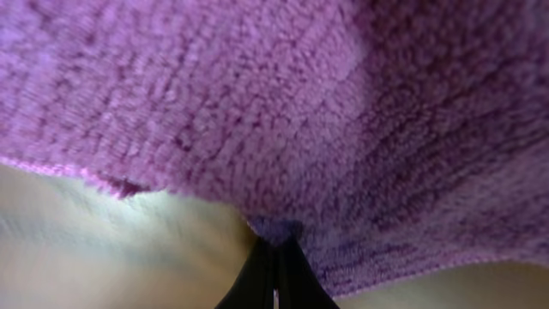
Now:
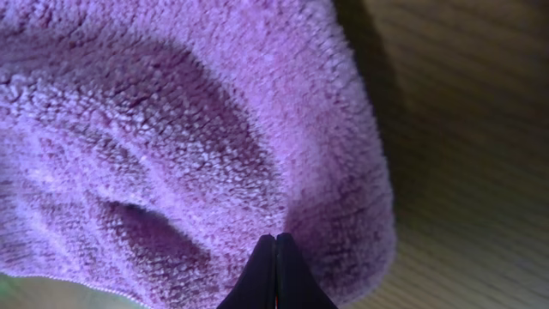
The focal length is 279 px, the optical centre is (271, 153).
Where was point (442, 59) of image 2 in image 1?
out of view
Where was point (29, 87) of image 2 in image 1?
out of view
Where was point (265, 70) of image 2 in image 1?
out of view
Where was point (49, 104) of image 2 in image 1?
out of view
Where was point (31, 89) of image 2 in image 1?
out of view
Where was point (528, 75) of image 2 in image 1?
out of view
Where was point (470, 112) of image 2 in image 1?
out of view
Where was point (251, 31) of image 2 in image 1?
out of view
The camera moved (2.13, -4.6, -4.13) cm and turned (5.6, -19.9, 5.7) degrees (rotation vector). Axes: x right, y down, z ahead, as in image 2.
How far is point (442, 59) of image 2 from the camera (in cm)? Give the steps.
In image 1: out of view, so can't triangulate
Estimated depth ≈ 8.2 cm
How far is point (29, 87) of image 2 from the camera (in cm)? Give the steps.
In image 1: out of view, so can't triangulate
Estimated depth ≈ 9.9 cm
